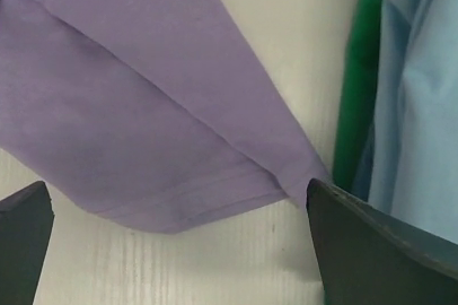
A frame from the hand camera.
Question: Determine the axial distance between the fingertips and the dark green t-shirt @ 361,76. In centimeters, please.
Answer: 9.4 cm.

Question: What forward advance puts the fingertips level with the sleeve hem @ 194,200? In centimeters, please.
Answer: Looks like 5.0 cm.

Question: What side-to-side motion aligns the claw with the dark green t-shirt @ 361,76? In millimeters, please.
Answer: 97 mm right or so.

